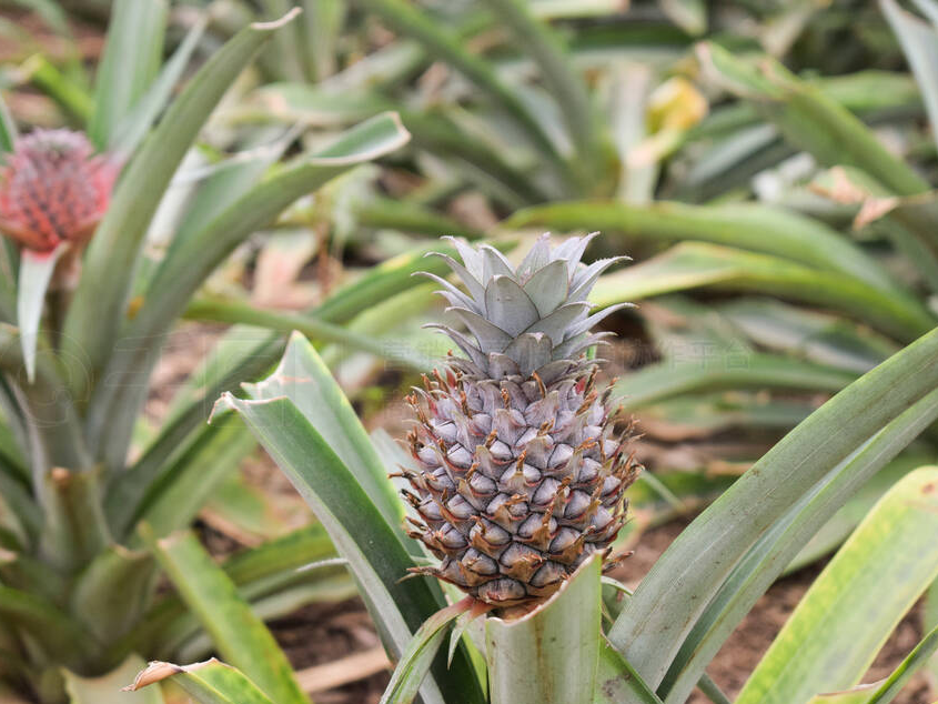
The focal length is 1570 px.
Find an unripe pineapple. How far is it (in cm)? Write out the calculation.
Pixel: (516, 429)
Opposite edges: (506, 603), (547, 234)
Size in pixels = √((547 − 506)² + (603 − 234)²) = 371 px
Real size ≈ 19.6 cm
Distance = focal length × real size / size in pixels = 1570 × 19.6 / 371 = 82.9 cm
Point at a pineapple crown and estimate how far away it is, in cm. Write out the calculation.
Pixel: (524, 309)
Opposite edges: (429, 324), (628, 303)
Size in pixels = √((628 − 429)² + (324 − 303)²) = 200 px
Real size ≈ 10.7 cm
Distance = focal length × real size / size in pixels = 1570 × 10.7 / 200 = 84.0 cm
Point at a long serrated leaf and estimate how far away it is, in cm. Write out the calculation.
Pixel: (717, 231)
Opposite edges: (510, 218), (901, 289)
Size in pixels = √((901 − 510)² + (289 − 218)²) = 397 px
Real size ≈ 37.4 cm
Distance = focal length × real size / size in pixels = 1570 × 37.4 / 397 = 147.9 cm
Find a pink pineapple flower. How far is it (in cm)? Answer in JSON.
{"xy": [44, 192], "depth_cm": 111.5}
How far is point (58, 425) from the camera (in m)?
1.124
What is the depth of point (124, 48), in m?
1.273
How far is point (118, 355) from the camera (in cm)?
114.7
